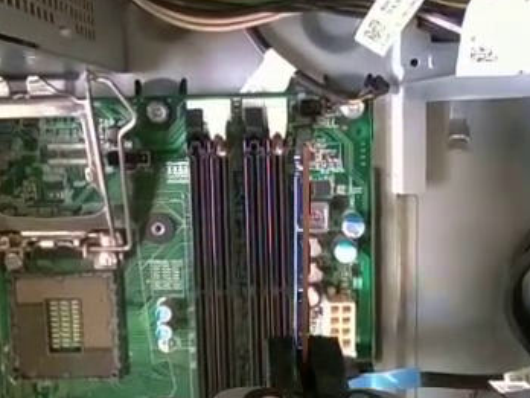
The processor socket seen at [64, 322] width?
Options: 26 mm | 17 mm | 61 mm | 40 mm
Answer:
40 mm
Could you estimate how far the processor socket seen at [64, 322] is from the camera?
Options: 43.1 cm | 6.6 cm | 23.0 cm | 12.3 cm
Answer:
23.0 cm
